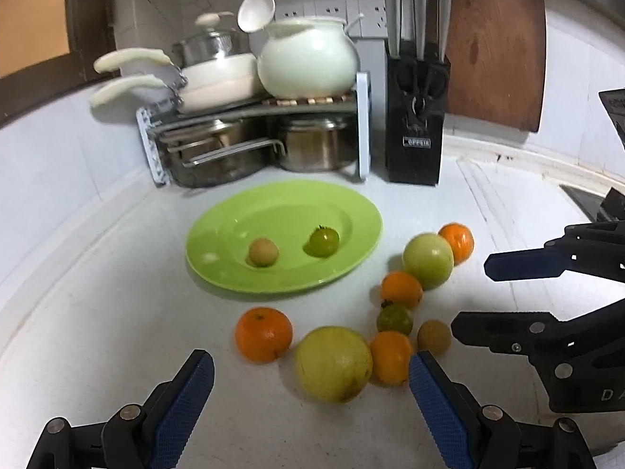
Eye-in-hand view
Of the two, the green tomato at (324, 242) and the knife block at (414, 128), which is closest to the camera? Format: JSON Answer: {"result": "green tomato"}
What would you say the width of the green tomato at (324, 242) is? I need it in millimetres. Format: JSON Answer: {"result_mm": 31}
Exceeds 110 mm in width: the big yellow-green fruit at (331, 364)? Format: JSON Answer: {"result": false}
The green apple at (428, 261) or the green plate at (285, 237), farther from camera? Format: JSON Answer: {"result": "green plate"}
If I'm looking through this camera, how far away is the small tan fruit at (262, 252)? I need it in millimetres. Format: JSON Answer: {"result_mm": 277}
